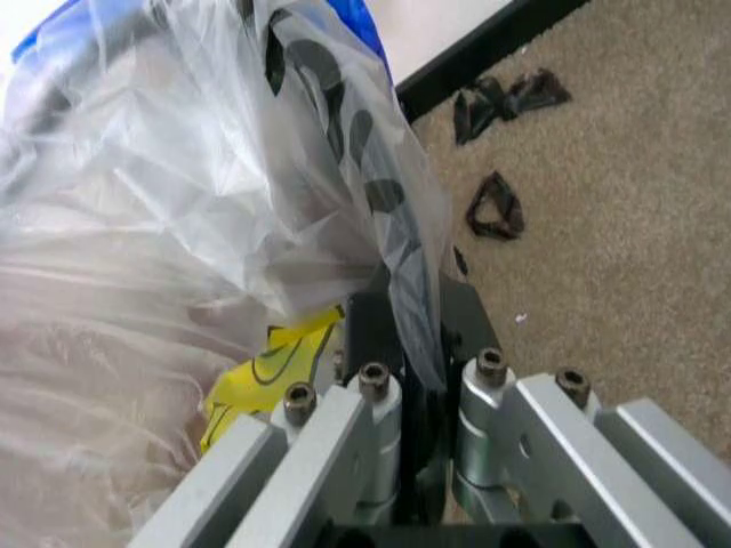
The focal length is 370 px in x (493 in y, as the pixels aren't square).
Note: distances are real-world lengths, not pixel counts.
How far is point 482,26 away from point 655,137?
198mm

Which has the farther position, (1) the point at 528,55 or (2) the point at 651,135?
(1) the point at 528,55

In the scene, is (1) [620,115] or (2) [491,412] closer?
(2) [491,412]

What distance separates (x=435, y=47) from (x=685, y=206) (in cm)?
27.8

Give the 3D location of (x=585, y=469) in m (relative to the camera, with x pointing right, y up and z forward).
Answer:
(0.037, -0.024, 0.061)

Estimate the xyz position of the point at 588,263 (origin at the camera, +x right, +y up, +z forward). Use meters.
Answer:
(0.218, 0.010, 0.354)

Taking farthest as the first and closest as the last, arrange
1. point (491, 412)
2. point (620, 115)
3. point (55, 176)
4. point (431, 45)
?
point (431, 45), point (620, 115), point (55, 176), point (491, 412)

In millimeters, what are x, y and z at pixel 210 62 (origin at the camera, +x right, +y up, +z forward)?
(-57, 60, 138)

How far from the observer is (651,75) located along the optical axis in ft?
1.20

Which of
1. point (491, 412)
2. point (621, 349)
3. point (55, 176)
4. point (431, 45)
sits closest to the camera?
point (491, 412)

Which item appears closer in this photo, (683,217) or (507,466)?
(507,466)

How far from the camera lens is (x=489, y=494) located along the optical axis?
0.298ft

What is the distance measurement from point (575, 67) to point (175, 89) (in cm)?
41.9

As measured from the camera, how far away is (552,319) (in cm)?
35.8

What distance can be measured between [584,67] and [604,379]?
0.830ft

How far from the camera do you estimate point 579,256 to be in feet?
1.18

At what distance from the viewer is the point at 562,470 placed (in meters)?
0.07

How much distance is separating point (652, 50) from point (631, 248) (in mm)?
160

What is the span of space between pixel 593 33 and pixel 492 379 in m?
0.45

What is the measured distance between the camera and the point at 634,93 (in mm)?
369

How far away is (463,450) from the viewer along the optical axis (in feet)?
0.30

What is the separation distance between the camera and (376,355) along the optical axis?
3.76 inches

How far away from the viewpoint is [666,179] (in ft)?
1.11
